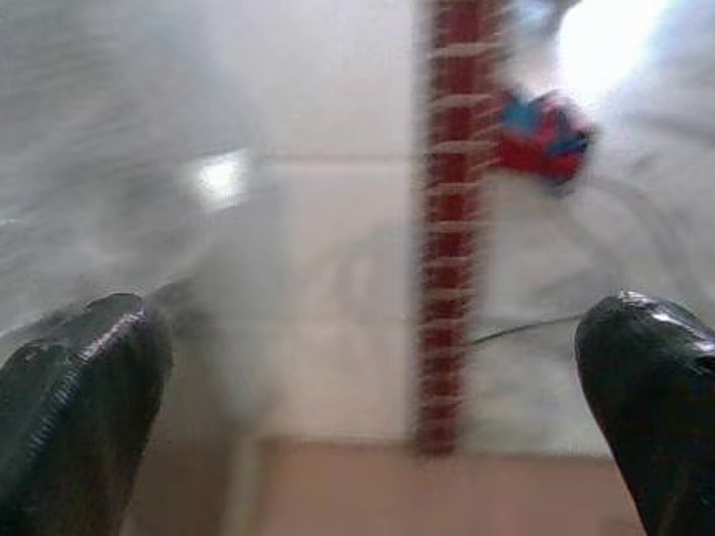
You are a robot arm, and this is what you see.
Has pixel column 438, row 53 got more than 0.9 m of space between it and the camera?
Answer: No.
